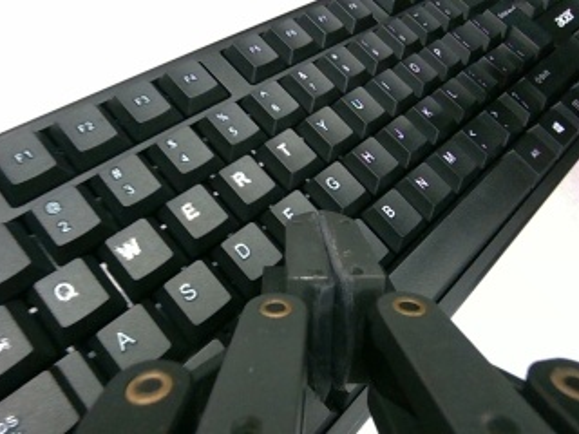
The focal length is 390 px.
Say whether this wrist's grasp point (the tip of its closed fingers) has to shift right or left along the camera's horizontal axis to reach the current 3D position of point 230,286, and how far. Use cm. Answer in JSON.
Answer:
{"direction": "left", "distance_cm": 2.5}

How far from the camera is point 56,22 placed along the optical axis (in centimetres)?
16.1

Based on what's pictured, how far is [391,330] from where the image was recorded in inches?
2.47

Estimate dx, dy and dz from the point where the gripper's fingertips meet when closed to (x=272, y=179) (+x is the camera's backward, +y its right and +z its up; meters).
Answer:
(-0.015, -0.014, 0.020)

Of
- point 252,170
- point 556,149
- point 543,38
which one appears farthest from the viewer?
point 543,38

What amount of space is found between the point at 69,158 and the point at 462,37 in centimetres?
17.4

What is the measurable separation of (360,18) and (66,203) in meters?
0.139

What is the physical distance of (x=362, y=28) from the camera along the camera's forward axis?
0.173 metres

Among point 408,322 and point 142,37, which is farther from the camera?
point 142,37

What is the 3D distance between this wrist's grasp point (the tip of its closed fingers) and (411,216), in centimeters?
3.7

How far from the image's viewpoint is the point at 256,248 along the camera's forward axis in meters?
0.113

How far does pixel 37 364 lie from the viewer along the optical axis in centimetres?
9.0

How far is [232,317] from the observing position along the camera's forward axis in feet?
0.351

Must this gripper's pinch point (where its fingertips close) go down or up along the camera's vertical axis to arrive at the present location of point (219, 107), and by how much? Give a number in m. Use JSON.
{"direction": "up", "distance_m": 0.045}

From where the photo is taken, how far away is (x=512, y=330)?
0.144 meters

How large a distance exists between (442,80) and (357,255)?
0.404 feet

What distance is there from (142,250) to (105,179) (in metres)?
0.024

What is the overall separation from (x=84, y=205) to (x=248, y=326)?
0.224 ft

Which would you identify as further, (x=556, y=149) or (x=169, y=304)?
(x=556, y=149)

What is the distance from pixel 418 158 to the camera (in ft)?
0.483

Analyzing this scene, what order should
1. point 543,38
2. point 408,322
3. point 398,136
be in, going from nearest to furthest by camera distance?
point 408,322 → point 398,136 → point 543,38

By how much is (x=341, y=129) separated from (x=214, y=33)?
0.085 meters

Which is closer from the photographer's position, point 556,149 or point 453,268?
point 453,268

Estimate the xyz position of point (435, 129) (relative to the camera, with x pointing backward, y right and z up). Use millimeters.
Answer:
(-151, 56, 34)

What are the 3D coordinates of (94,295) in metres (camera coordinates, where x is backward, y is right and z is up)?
(-0.097, -0.048, -0.020)

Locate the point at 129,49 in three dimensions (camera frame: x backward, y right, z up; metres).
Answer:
(-0.163, -0.067, 0.070)

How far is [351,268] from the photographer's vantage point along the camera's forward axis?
0.077 metres
